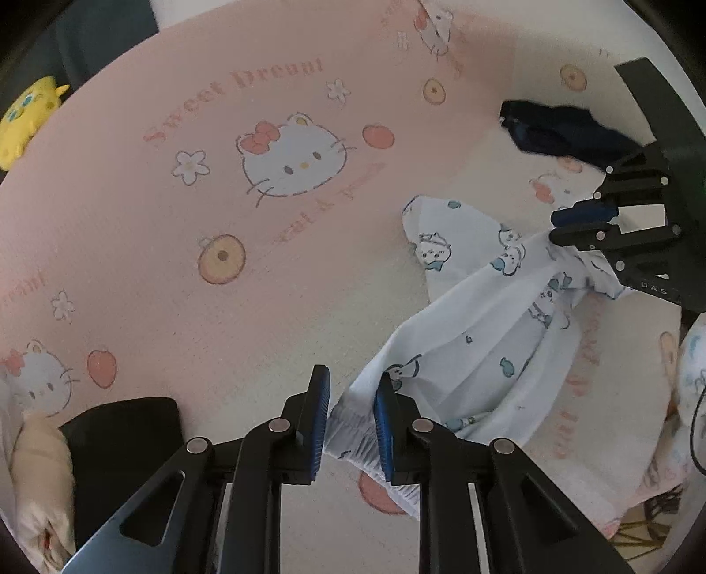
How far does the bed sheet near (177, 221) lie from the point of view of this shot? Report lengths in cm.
30.0 cm.
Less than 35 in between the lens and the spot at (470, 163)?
Yes.
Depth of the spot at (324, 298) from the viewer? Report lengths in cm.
27.7 cm.
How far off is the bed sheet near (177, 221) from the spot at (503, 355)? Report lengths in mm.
394 mm.
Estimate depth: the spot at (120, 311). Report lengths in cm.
27.6 cm.
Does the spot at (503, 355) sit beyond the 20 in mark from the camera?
No.
